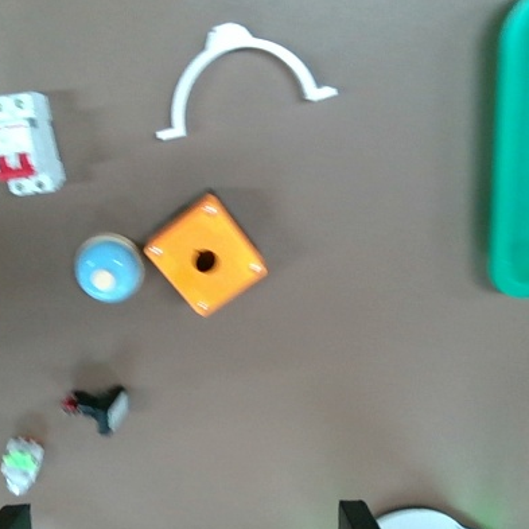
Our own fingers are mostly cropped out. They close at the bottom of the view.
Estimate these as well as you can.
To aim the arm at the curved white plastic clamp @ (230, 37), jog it 22 mm right and 259 mm up.
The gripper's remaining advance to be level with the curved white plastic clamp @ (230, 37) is 285 mm.
